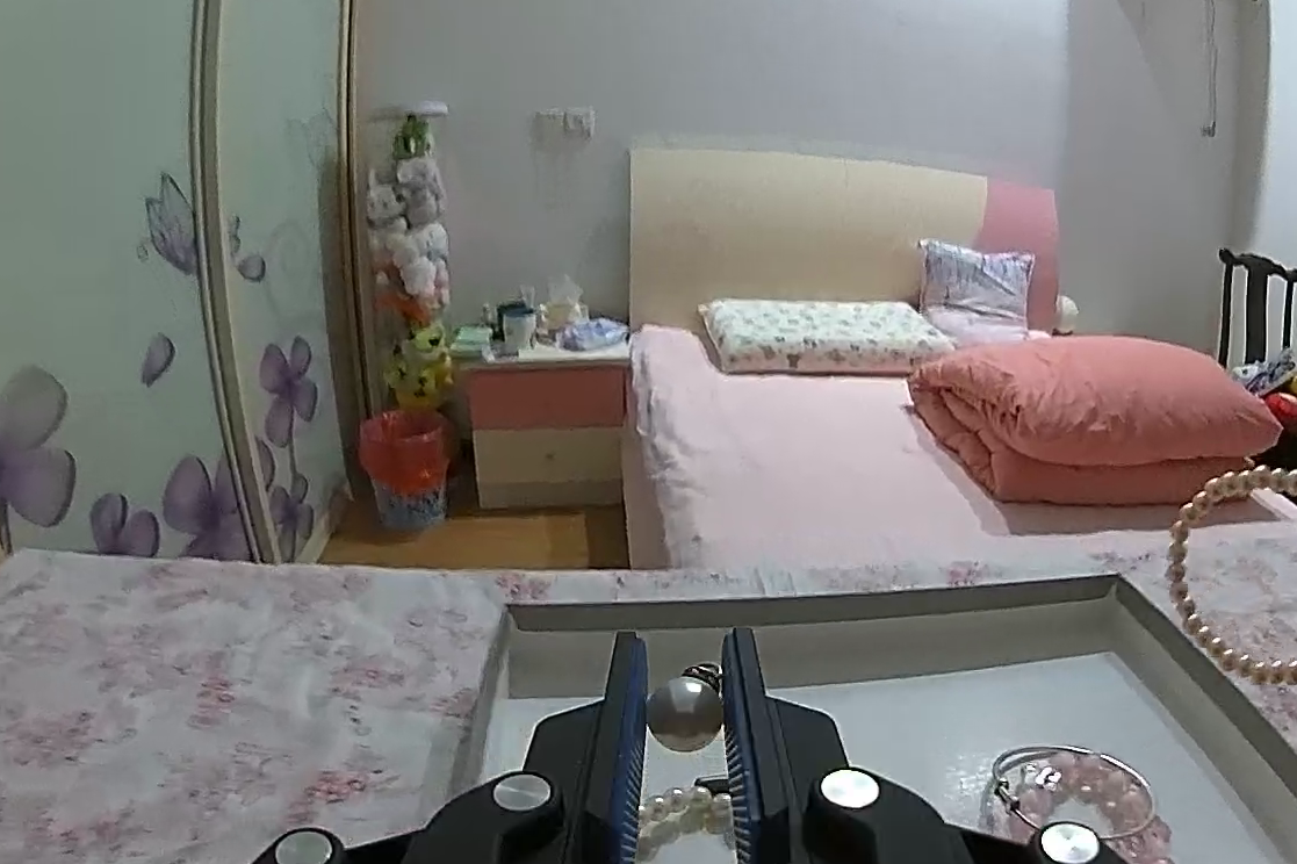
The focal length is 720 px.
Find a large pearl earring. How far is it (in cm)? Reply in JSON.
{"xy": [684, 713], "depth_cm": 12.3}
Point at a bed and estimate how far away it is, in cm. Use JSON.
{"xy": [862, 463], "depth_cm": 133.0}
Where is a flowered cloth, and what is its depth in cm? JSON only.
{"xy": [107, 765], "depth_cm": 21.9}
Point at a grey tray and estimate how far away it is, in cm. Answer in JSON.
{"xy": [1256, 742], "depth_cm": 22.3}
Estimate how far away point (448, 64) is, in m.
1.83
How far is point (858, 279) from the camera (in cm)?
215.3
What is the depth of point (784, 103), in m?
2.00
